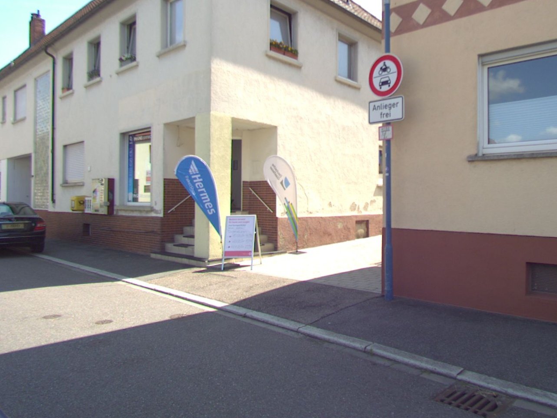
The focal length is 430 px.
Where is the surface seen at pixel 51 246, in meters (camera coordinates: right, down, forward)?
(-7.19, 1.15, 14.92)

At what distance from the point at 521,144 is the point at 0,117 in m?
24.6

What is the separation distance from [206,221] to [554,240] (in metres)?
6.88

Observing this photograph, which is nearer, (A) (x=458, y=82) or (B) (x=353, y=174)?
(A) (x=458, y=82)

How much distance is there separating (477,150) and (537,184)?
826 mm

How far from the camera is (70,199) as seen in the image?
15.7 m

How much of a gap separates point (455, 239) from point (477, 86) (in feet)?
6.39

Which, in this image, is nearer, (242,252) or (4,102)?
(242,252)

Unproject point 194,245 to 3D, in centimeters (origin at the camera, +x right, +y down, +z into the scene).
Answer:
(-183, 79, 999)

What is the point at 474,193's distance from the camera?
531 centimetres

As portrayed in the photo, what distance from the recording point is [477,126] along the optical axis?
206 inches

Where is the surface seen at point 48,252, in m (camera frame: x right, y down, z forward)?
(-6.56, 1.20, 13.41)

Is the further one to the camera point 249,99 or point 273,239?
point 273,239

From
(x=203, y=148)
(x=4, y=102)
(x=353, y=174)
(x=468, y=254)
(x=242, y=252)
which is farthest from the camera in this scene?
(x=4, y=102)

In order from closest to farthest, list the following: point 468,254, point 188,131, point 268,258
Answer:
point 468,254 < point 268,258 < point 188,131

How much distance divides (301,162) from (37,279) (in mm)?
6375

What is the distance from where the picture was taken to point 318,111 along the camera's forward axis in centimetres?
1215

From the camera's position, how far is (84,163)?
14.8m

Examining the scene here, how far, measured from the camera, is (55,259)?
12.1 m

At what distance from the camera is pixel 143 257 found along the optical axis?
444 inches

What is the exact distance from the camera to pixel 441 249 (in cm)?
563

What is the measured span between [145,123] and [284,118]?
12.1 feet

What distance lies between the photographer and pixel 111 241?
13166 mm
